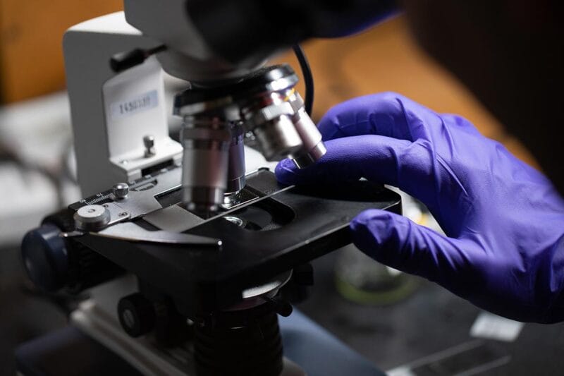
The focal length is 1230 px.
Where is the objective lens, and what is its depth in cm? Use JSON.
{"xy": [204, 162], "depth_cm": 53.5}
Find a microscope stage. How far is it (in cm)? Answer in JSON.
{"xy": [246, 240], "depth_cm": 56.4}
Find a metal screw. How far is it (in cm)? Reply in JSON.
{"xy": [92, 218], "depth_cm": 58.1}
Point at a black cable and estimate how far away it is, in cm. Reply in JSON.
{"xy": [306, 77], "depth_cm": 62.8}
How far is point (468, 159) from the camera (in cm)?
63.4
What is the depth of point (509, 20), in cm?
48.0
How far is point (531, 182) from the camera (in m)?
0.65
